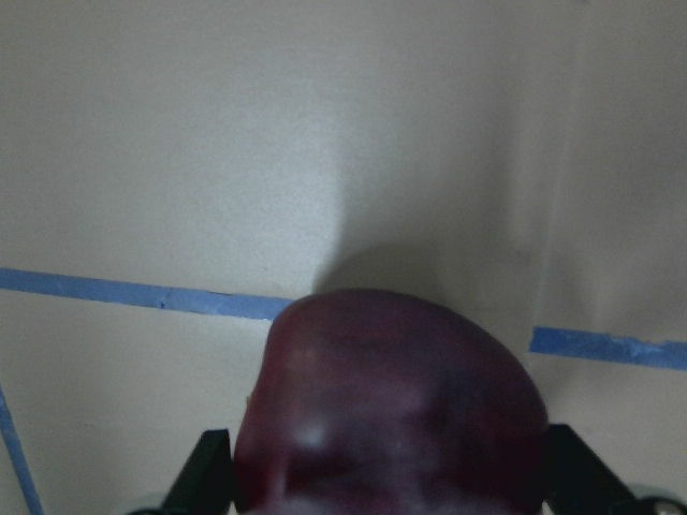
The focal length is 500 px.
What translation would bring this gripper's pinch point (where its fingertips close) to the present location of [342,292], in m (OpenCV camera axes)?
(-0.013, -0.047, 0.001)

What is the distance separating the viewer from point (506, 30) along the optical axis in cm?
12.8

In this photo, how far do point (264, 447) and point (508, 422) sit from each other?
2.68 inches

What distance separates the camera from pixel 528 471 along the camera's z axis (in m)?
0.137

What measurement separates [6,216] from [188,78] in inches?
3.88

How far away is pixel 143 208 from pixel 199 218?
0.021 m

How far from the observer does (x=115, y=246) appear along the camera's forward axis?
0.185 meters

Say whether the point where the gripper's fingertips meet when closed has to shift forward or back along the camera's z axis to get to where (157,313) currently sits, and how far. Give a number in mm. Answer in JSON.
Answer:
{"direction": "forward", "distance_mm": 33}

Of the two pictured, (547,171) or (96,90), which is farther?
(96,90)

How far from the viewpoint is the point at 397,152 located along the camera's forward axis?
148 millimetres

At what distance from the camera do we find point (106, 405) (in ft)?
0.722

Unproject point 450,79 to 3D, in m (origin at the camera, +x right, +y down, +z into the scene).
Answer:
(0.029, -0.049, 0.136)

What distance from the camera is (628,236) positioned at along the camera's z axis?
0.141 m

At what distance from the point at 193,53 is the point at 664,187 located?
140 mm

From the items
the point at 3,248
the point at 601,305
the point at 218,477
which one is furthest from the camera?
the point at 3,248

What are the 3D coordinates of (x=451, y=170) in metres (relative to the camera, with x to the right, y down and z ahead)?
(0.031, -0.026, 0.146)

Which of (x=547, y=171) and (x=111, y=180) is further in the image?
(x=111, y=180)

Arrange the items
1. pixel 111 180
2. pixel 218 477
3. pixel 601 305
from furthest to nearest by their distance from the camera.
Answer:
1. pixel 111 180
2. pixel 601 305
3. pixel 218 477

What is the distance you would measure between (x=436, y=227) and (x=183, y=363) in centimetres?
11.6

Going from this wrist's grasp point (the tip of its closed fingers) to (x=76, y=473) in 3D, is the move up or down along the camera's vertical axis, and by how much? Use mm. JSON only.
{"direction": "down", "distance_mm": 48}

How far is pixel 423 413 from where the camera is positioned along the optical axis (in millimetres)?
132

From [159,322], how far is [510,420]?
0.435 ft

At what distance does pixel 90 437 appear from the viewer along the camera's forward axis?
0.231m

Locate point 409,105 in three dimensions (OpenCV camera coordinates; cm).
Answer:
(1.8, -4.4, 14.2)

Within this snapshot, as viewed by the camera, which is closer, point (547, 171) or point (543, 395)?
point (547, 171)

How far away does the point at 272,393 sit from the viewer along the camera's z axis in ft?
0.481

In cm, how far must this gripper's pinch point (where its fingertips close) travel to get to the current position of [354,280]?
5.2
